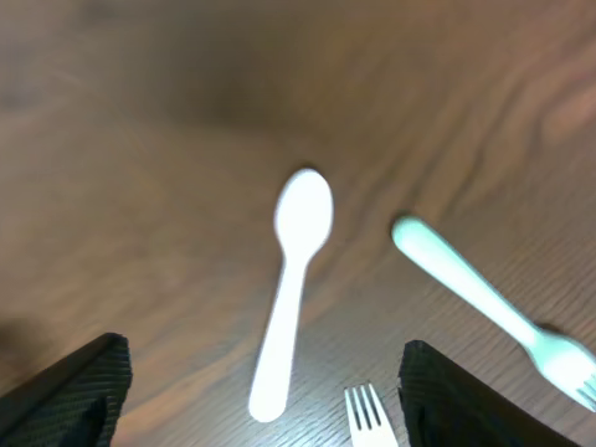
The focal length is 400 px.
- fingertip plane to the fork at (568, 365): 0.107m
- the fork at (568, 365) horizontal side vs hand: right
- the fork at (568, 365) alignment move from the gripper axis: right: 0.178m; down: 0.102m
